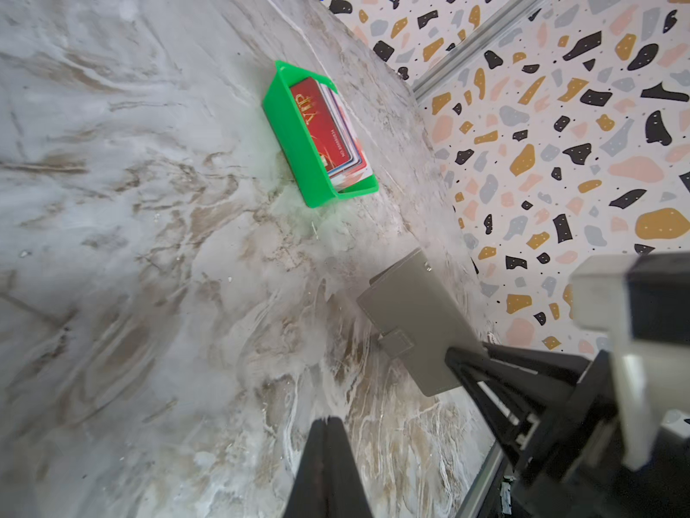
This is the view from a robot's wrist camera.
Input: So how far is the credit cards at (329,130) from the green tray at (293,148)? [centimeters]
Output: 4.2 cm
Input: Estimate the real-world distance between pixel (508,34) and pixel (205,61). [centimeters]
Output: 71.7 cm
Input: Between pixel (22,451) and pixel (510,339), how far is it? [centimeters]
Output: 78.1 cm
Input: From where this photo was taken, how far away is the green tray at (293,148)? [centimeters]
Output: 28.3 cm
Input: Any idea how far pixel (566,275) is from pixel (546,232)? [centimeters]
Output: 9.2 cm
